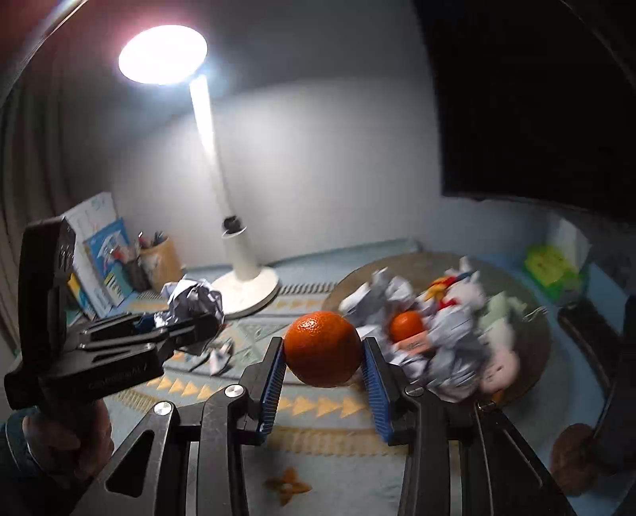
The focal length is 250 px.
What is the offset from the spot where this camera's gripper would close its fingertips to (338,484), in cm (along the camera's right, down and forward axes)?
(1.5, 14.7, 3.4)

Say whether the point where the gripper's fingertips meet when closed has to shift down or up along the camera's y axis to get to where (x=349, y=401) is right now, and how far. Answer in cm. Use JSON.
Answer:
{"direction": "down", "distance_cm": 9.5}

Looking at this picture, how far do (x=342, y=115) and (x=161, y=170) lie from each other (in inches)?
16.80

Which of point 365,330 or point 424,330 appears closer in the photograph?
point 365,330

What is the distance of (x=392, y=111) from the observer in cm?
34.8

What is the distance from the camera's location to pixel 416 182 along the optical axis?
1.353 feet

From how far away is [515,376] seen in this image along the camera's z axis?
160 mm

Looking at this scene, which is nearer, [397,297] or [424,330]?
[424,330]

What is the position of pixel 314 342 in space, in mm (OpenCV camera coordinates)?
(-3, 28, 107)

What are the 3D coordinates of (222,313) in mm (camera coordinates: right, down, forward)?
(-77, 25, 180)

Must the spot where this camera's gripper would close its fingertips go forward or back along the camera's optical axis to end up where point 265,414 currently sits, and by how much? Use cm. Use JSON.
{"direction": "back", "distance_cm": 5.8}

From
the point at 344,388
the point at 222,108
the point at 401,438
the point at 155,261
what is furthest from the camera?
the point at 155,261

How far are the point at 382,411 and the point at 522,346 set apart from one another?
21.4cm

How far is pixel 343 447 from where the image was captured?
0.645ft

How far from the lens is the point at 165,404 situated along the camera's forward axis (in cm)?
6.3

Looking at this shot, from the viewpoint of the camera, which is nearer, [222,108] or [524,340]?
[524,340]

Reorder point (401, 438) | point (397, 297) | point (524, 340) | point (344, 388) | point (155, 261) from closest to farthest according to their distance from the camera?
point (401, 438)
point (524, 340)
point (344, 388)
point (397, 297)
point (155, 261)

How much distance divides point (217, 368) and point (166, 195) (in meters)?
0.44

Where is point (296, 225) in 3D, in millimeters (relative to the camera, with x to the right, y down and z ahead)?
(-49, -113, 490)

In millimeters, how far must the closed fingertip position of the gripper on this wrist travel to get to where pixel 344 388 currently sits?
158

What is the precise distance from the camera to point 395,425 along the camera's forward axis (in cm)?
6.4

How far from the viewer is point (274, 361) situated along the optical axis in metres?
0.10

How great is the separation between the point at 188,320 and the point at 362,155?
0.40 m

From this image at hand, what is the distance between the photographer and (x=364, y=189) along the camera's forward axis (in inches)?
17.15

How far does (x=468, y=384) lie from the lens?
0.19 meters

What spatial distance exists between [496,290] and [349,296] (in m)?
0.20

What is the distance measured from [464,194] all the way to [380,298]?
21.9 centimetres
